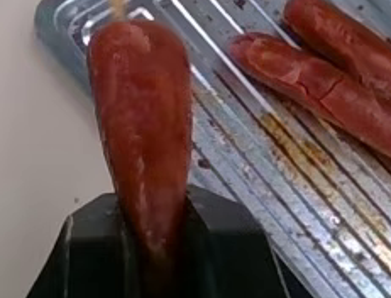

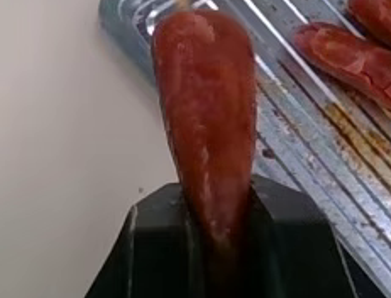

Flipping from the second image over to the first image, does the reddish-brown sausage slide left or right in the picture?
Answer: Left.
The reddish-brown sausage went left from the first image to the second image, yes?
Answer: No.
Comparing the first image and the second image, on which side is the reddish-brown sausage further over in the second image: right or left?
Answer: Right.
